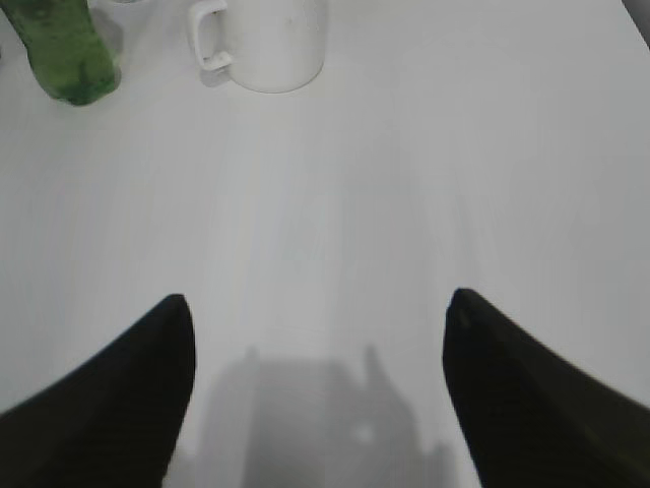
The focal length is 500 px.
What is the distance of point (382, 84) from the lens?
0.412 m

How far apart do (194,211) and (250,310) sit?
0.085m

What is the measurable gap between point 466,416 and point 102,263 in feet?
0.893

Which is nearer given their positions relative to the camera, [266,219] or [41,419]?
[41,419]

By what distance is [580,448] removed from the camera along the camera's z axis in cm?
6.3

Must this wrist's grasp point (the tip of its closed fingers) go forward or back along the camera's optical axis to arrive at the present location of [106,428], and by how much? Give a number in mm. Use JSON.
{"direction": "back", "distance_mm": 46}

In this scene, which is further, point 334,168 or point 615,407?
point 334,168

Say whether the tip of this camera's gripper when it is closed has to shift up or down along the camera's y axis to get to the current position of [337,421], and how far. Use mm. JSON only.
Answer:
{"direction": "down", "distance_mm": 78}

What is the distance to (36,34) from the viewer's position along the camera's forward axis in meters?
0.347

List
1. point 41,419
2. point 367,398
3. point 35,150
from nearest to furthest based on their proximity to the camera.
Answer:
point 41,419 → point 367,398 → point 35,150

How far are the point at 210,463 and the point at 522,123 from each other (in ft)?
1.033

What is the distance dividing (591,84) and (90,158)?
394mm

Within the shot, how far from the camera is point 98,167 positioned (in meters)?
0.363

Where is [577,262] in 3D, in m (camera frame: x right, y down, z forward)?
(0.157, 0.023, 0.315)

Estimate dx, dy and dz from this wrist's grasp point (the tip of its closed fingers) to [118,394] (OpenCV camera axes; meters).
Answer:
(-0.032, 0.001, -0.041)

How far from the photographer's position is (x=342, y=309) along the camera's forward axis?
298 millimetres

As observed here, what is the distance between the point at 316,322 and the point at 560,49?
324mm

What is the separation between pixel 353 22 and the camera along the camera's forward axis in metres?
0.460

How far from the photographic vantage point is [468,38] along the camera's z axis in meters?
0.443

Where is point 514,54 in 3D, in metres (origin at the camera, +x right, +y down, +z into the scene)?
(0.160, -0.146, 0.429)

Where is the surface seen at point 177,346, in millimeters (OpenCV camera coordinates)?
(-32, 26, 106)

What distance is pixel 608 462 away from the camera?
58mm

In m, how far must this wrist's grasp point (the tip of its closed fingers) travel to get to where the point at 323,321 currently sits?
0.176

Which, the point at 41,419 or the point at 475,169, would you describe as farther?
the point at 475,169

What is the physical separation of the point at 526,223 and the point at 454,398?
0.799 feet

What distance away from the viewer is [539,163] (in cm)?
36.1

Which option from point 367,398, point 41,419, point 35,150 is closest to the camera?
point 41,419
